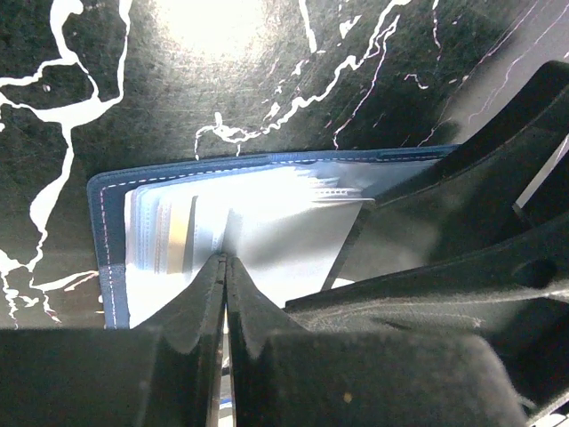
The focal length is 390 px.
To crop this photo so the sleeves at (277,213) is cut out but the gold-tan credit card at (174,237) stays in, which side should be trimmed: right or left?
Right
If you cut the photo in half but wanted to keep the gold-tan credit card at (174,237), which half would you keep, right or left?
Left
